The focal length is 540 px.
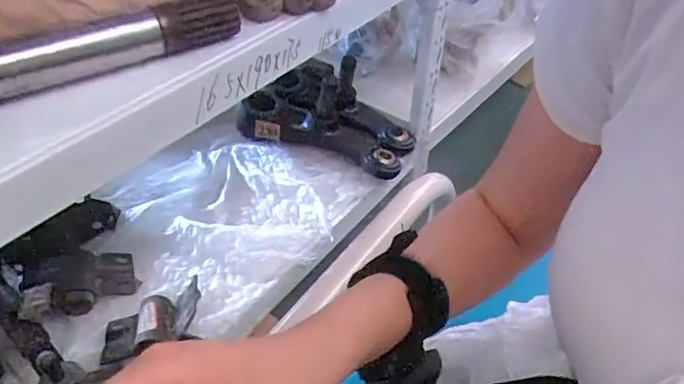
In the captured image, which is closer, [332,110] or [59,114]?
[59,114]

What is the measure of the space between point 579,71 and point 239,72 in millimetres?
333

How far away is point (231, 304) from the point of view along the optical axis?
0.720 m

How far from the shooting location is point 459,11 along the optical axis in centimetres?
98.0

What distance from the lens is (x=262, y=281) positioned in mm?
751

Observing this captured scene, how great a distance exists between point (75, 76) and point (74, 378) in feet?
1.158

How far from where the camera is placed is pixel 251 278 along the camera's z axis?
74.9 cm

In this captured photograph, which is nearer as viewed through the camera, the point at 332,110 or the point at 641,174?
the point at 641,174

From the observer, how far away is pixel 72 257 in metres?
0.708

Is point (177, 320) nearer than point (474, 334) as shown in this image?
No

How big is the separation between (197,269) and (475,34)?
672 mm

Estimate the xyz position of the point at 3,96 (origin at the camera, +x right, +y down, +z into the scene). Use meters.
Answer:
(-0.258, -0.073, 0.409)

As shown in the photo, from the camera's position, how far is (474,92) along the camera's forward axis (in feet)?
3.491

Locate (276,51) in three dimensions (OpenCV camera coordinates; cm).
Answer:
(-6.4, -13.8, 52.6)

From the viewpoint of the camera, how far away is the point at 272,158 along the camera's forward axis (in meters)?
0.921

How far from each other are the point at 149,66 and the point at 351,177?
473mm

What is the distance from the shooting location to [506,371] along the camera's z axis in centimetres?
38.0

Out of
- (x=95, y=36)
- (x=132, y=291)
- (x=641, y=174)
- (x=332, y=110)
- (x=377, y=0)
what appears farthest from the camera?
(x=332, y=110)

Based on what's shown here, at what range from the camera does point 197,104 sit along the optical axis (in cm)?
48.0

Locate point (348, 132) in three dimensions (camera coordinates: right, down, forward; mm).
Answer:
(11, -106, 949)

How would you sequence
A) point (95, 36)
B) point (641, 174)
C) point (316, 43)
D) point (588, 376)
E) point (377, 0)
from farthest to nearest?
1. point (377, 0)
2. point (316, 43)
3. point (95, 36)
4. point (588, 376)
5. point (641, 174)

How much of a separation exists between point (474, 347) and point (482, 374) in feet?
0.084

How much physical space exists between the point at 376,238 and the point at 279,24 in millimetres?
242
